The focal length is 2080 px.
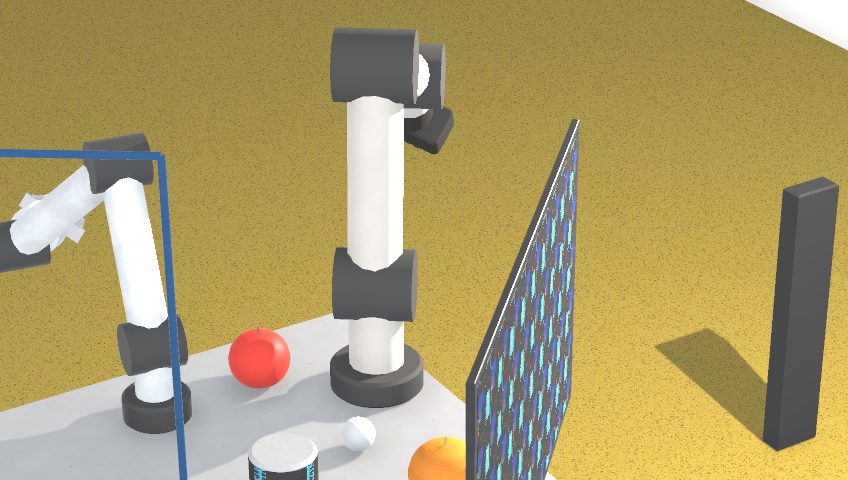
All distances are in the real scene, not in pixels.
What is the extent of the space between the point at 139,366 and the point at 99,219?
2.693 m

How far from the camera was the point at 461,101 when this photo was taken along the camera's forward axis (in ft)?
18.647

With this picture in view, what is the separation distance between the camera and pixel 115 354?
447.2 centimetres

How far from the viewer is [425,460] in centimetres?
227.1

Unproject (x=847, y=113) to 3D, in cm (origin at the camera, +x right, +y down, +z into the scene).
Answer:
(114.1, -34.1, 559.6)

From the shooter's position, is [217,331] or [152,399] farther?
[217,331]

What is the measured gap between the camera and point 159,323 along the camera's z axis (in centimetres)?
241.6

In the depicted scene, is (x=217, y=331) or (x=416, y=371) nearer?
(x=416, y=371)

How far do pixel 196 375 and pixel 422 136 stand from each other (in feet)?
1.651

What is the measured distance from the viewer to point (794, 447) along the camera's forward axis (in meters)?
4.131

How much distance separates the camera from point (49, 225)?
249.8 cm

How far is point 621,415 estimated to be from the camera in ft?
13.914

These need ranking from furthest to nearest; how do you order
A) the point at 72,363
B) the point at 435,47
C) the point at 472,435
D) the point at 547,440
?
the point at 72,363 → the point at 435,47 → the point at 547,440 → the point at 472,435

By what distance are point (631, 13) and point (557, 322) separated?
4.209 m

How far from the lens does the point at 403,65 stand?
2.350 metres

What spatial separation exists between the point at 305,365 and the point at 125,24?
3.789m

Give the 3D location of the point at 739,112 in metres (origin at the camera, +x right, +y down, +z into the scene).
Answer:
(0.851, -0.344, 5.606)
